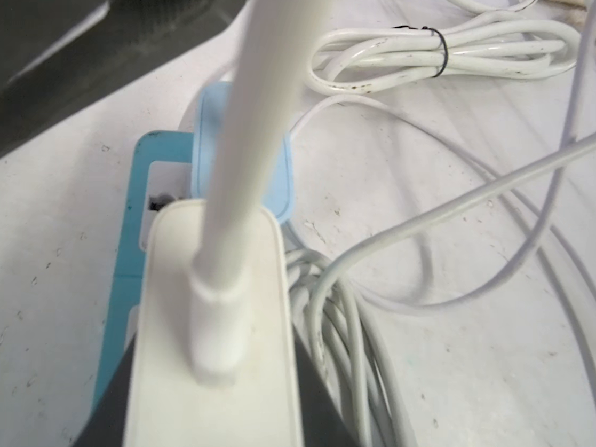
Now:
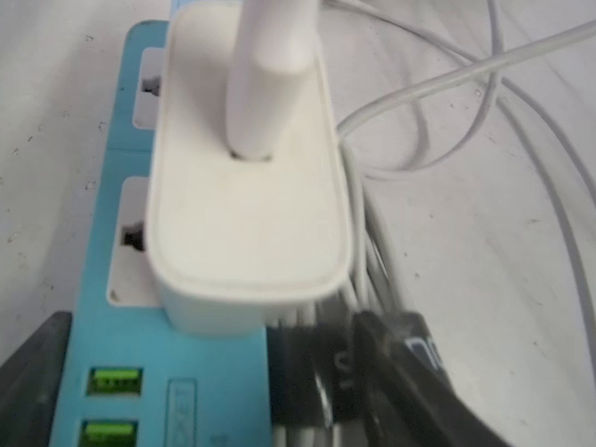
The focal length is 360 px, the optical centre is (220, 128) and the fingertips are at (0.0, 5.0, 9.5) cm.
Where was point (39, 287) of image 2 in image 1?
[58, 439]
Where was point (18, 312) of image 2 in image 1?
out of view
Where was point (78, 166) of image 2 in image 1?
[95, 297]
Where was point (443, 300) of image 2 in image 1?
out of view
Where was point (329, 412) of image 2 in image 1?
out of view
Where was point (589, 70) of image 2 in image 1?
out of view
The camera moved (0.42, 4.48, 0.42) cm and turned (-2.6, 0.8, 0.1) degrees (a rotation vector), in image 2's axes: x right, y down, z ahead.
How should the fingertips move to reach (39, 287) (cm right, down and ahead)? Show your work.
In image 1: (58, 439)
Lens distortion: small
Without the rotation = (58, 439) rotated by (2.6, -0.8, -0.1) degrees = (59, 414)
Parallax in y = 414 − 287 = 127 px
Pixels from centre = 414 − 128 = 286 px
Depth = (focal length × move down − pixels from centre × move ahead) ÷ parallax = (360 × 4.48 − 286 × 0.42) ÷ 127 = (1612.8 − 120.12) ÷ 127 = 1492.68 ÷ 127 = 11.8 cm
Right of the camera ≈ -6.0 cm
Down from the camera ≈ 4.8 cm
Offset = (right, down, depth) − fingertips = (-6.0, 4.8, 11.8) − (0.0, 5.0, 9.5) = (-6.0, -0.2, 2.3) cm
Would closing now pinch that exact spot? no
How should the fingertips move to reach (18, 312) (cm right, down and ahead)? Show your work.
In image 1: out of view, so can't triangulate
Depth by eye ≈ 12.0 cm
Right of the camera ≈ -6.7 cm
Down from the camera ≈ 5.7 cm
Offset = (right, down, depth) − fingertips = (-6.7, 5.7, 12.0) − (0.0, 5.0, 9.5) = (-6.7, 0.7, 2.5) cm
Would closing now pinch that exact spot? no
